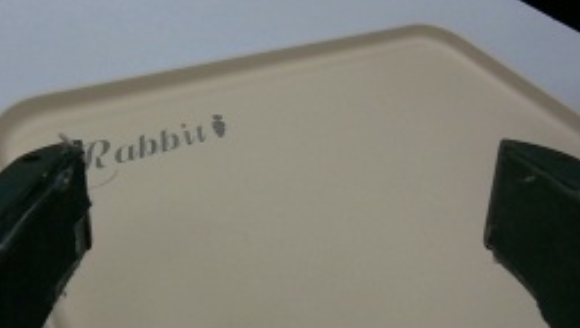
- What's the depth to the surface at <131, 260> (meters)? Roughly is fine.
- The distance between the lens and the surface at <131, 260> is 0.22 meters.
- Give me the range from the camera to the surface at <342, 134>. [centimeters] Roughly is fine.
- The surface at <342, 134> has a depth from the camera of 32 centimeters.
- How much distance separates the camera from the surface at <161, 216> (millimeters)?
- Relative to the camera, the surface at <161, 216> sits at a depth of 237 millimeters.
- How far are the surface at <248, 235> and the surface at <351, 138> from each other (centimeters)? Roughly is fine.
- The distance from the surface at <248, 235> to the surface at <351, 138> is 11 centimeters.
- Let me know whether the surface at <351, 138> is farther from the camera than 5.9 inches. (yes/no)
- yes
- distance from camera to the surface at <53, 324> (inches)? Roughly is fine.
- From where the picture was taken, the surface at <53, 324> is about 7 inches away.
